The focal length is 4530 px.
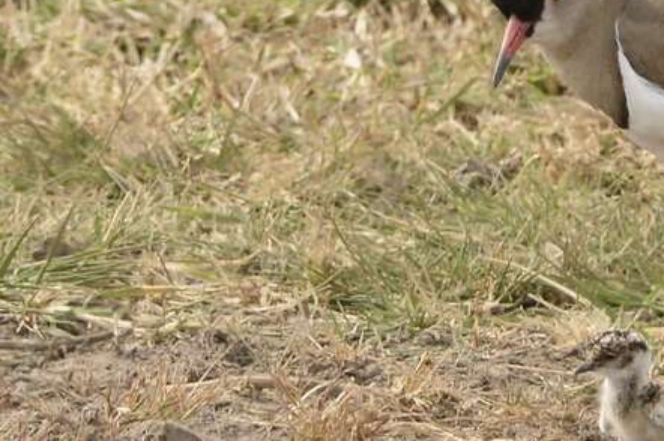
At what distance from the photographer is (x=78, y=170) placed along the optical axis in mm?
11762

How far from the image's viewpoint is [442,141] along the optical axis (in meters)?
12.2

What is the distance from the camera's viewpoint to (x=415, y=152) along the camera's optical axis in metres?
12.0

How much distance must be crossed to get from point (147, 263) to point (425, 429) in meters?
1.70

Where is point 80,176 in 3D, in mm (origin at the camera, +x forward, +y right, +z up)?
(11809, -654, 115)

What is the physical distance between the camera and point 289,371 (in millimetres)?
9923

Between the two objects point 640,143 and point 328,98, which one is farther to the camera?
point 328,98

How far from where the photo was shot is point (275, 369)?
9783 mm

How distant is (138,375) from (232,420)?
0.43 meters

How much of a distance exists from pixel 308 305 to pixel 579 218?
2.98 feet

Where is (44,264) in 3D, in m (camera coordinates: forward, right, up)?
(10.52, -0.67, -0.10)

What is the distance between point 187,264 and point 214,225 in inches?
17.6

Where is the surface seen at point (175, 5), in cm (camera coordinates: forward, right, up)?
(1350, -47, 64)

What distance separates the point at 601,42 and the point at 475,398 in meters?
0.85

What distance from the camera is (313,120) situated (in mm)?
12365

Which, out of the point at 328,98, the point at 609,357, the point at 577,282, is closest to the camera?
the point at 609,357

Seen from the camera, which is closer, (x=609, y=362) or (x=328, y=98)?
(x=609, y=362)

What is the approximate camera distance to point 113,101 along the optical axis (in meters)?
12.5

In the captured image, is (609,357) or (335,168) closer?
(609,357)

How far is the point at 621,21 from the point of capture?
983cm

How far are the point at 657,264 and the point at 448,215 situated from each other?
0.80m

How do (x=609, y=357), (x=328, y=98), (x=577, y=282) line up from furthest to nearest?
(x=328, y=98) → (x=577, y=282) → (x=609, y=357)

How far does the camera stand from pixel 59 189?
11764mm
